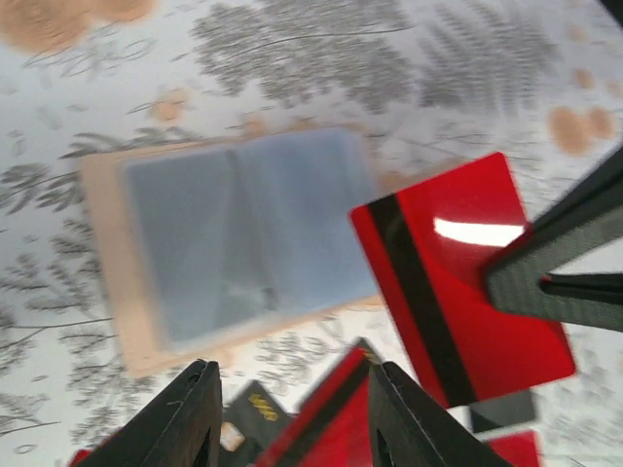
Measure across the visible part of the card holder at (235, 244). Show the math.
Physical size ≈ 10.3 cm
Opposite edges: (220, 144), (264, 335)
Apparent size = sqrt((264 - 220)^2 + (335 - 144)^2) = 196 px
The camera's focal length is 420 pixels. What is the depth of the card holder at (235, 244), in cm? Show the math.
Depth = focal length * physical size / apparent size = 420 * 10.3 / 196 = 22.1 cm
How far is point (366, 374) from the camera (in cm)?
22.7
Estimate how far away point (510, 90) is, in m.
0.312
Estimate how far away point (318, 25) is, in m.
0.265
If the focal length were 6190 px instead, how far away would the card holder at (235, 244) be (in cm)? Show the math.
Depth = focal length * physical size / apparent size = 6190 * 10.3 / 196 = 325.3 cm
